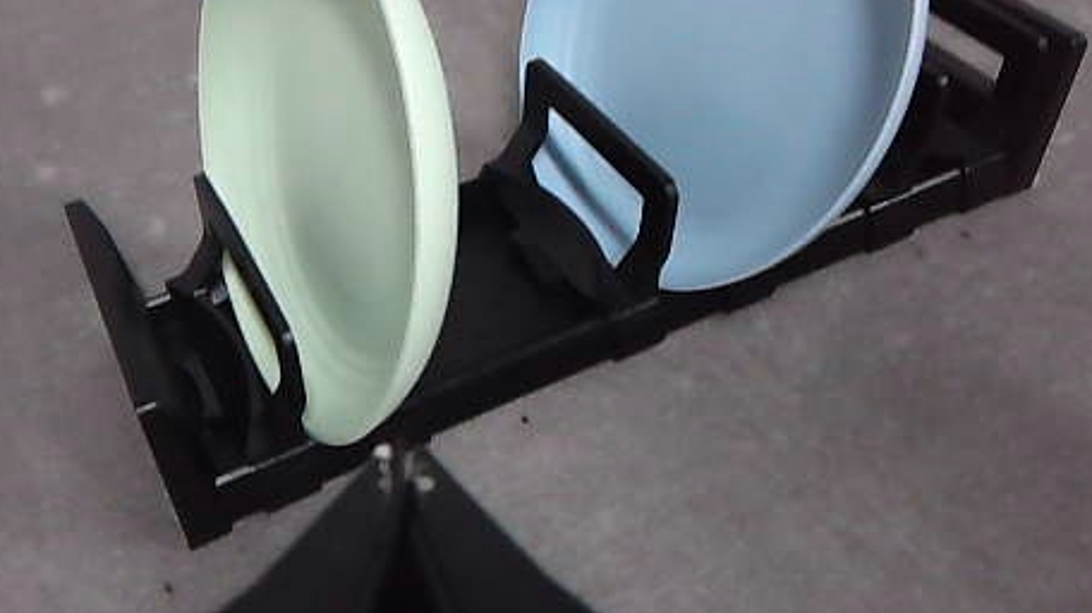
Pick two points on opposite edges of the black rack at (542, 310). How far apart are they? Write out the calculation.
Physical size ≈ 12.2 cm
Edges: (554, 69), (653, 344)
Size in pixels = √((653 - 554)² + (344 - 69)²) = 292 px
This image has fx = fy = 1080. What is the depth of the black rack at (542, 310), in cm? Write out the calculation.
Depth = focal length · physical size / size in pixels = 1080 · 12.2 / 292 = 45.1 cm
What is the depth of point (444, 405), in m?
0.417
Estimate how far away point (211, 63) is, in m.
0.455
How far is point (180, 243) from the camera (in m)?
0.520
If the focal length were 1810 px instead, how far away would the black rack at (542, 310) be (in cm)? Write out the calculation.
Depth = focal length · physical size / size in pixels = 1810 · 12.2 / 292 = 75.6 cm
